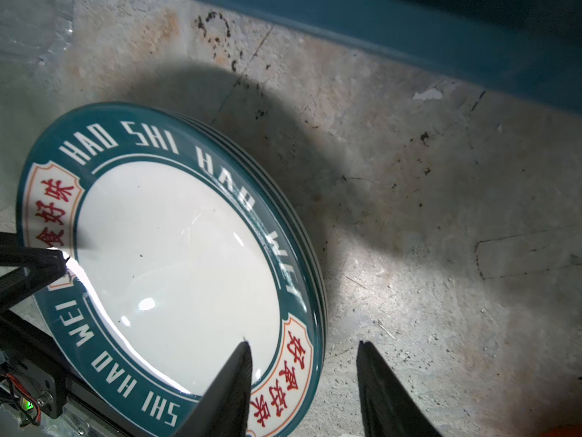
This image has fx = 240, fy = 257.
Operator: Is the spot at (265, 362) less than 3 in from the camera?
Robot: No.
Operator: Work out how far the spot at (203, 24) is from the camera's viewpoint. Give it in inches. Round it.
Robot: 5 in.
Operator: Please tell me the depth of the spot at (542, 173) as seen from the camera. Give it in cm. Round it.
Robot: 10 cm.
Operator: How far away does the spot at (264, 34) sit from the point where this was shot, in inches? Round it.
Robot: 5 in.
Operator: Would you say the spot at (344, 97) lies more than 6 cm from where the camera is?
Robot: Yes.
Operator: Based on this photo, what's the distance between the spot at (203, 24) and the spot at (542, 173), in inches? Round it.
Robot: 7 in.
